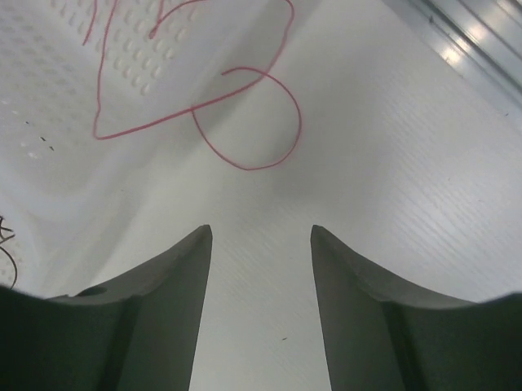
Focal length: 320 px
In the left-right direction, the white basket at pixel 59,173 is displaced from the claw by 0.107 m to the left.
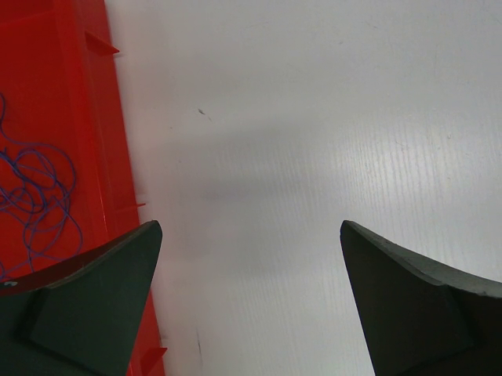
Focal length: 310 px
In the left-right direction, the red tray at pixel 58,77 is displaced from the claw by 0.194 m to the left.
